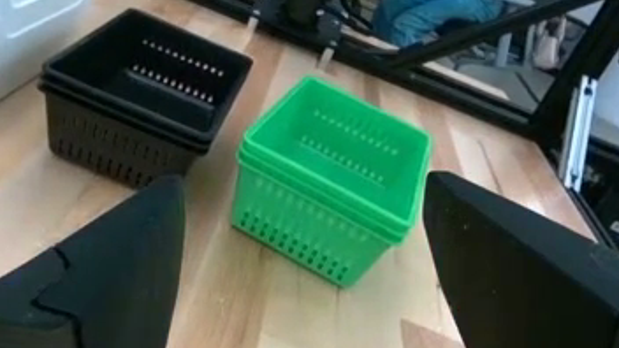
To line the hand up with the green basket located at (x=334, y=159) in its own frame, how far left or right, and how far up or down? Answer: 60 mm to the right; 157 mm down
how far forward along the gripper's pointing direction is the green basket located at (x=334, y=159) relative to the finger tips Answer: 345 mm
